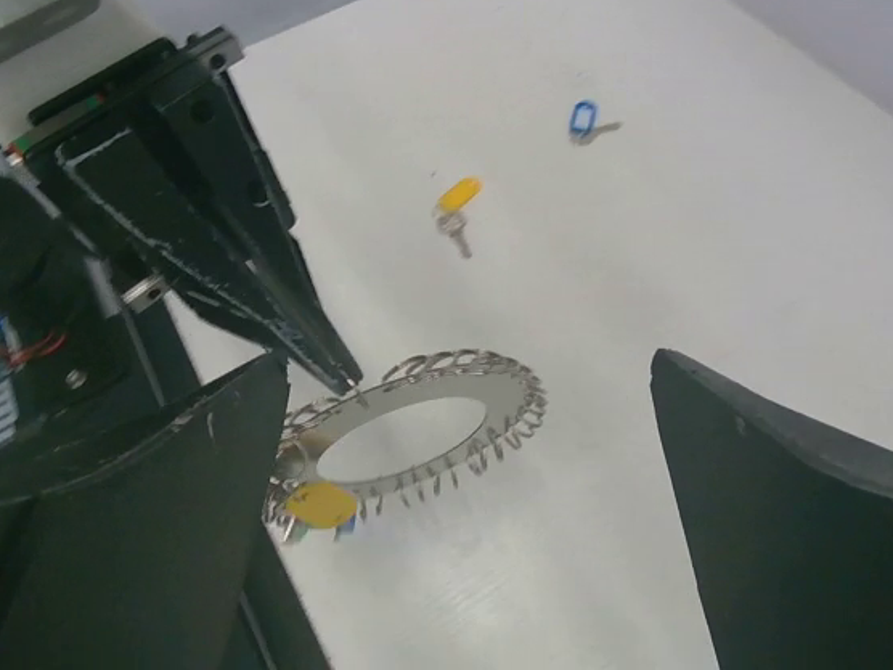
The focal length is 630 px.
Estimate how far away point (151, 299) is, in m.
0.259
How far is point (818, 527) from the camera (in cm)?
7.9
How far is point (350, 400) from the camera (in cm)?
24.7
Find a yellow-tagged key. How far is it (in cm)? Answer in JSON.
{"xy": [466, 188], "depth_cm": 60.2}
